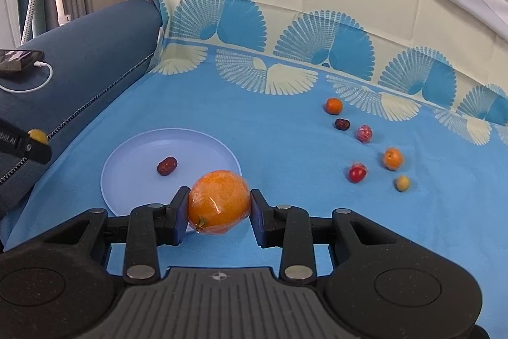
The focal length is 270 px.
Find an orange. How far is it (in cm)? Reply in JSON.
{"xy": [219, 199], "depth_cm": 12.7}
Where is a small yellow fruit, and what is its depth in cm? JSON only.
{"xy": [402, 181], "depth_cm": 37.6}
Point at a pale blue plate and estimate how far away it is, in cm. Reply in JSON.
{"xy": [130, 181], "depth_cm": 37.7}
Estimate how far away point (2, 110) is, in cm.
29.4
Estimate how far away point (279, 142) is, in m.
0.48
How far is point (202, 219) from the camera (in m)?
0.13
